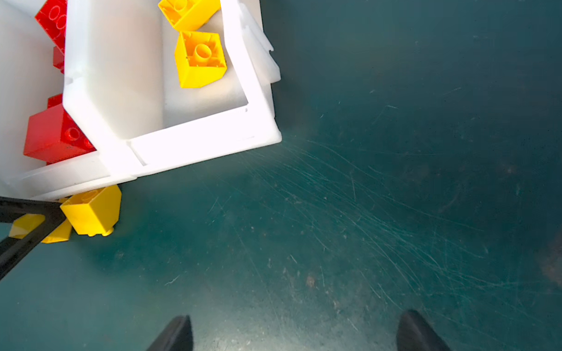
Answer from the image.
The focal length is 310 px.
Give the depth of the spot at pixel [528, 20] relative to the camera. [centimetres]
Maybe 18.8 cm.
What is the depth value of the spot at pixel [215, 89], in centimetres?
The depth is 25.6 cm.
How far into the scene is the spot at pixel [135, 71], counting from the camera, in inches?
Estimated at 9.6 in.
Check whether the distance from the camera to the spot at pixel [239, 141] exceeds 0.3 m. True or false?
False
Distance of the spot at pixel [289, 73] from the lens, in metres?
0.238 m from the camera.
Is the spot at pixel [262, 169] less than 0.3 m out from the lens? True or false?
True
